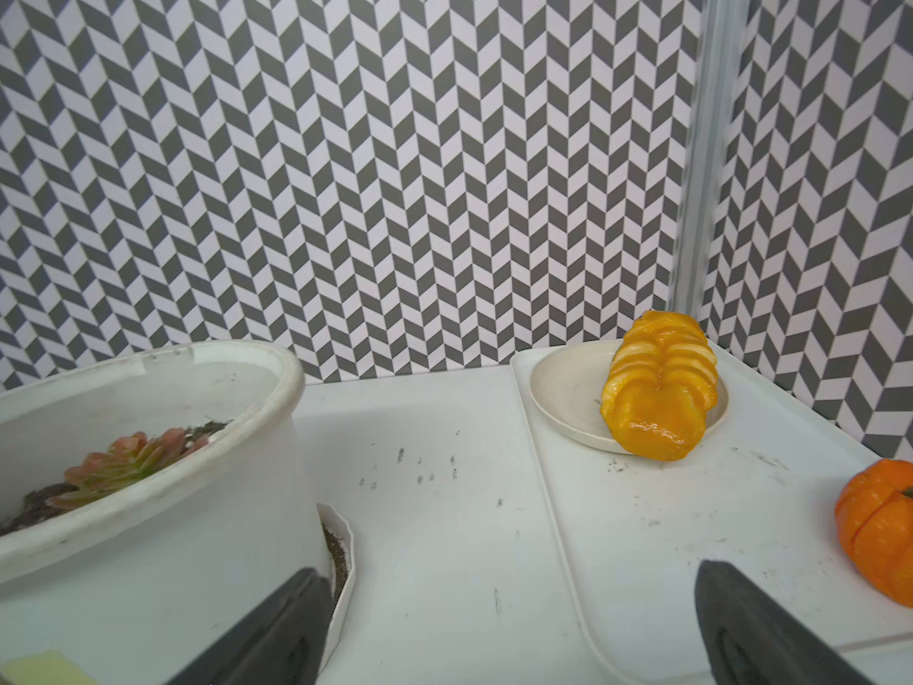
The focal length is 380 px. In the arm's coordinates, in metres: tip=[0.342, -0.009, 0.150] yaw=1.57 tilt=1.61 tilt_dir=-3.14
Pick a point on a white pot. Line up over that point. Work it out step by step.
White pot: at (106, 593)
Where the gripper would land: below the image
Gap right in the image ≈ -0.137 m
Gap up in the image ≈ 0.023 m
Image right, in the arm's axes = (cos(yaw), sin(yaw)) = (cos(1.57), sin(1.57)) = (0.001, 1.000)
Image up, in the arm's axes = (-sin(yaw), cos(yaw)) = (-1.000, 0.001)
Move = gap right * image right + gap up * image up = -0.137 * (0.001, 1.000) + 0.023 * (-1.000, 0.001) = (-0.023, -0.137) m
Target = tip + move = (0.342, -0.009) + (-0.023, -0.137) = (0.319, -0.146) m
Length of the move = sqrt((-0.023)^2 + (-0.137)^2) = 0.139 m
Lined up already (within 0.02 m)? 0.139 >= 0.02, so no
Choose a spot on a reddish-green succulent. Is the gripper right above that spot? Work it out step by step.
Reddish-green succulent: at (137, 458)
Where the gripper would land: below the image
Gap right in the image ≈ -0.184 m
Gap up in the image ≈ 0.091 m
Image right, in the arm's axes = (cos(yaw), sin(yaw)) = (cos(1.57), sin(1.57)) = (0.001, 1.000)
Image up, in the arm's axes = (-sin(yaw), cos(yaw)) = (-1.000, 0.001)
Move = gap right * image right + gap up * image up = -0.184 * (0.001, 1.000) + 0.091 * (-1.000, 0.001) = (-0.091, -0.184) m
Target = tip + move = (0.342, -0.009) + (-0.091, -0.184) = (0.251, -0.193) m
Length of the move = sqrt((-0.091)^2 + (-0.184)^2) = 0.205 m
Lined up (within 0.02 m)? 0.205 >= 0.02, so no
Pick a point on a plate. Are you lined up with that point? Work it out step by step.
Plate: at (570, 374)
Where the gripper would land: below the image
Gap right in the image ≈ 0.094 m
Gap up in the image ≈ 0.364 m
Image right, in the arm's axes = (cos(yaw), sin(yaw)) = (cos(1.57), sin(1.57)) = (0.001, 1.000)
Image up, in the arm's axes = (-sin(yaw), cos(yaw)) = (-1.000, 0.001)
Move = gap right * image right + gap up * image up = 0.094 * (0.001, 1.000) + 0.364 * (-1.000, 0.001) = (-0.364, 0.094) m
Target = tip + move = (0.342, -0.009) + (-0.364, 0.094) = (-0.022, 0.085) m
Length of the move = sqrt((-0.364)^2 + 0.094^2) = 0.376 m
Lined up (within 0.02 m)? 0.376 >= 0.02, so no
